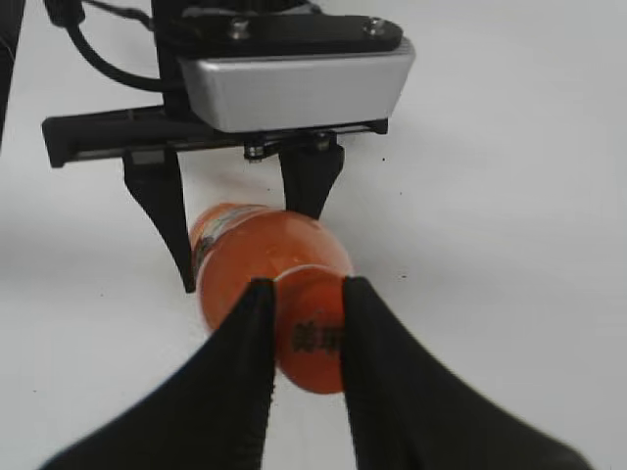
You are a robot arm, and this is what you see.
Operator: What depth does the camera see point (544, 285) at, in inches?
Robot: 16.9 in
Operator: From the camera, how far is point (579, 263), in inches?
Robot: 17.2 in
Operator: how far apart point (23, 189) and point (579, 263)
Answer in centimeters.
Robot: 45.1 cm
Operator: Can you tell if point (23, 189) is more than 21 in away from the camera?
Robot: no
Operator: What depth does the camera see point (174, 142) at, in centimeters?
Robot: 22.2 cm
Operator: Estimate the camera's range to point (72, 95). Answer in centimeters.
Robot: 32.7 cm
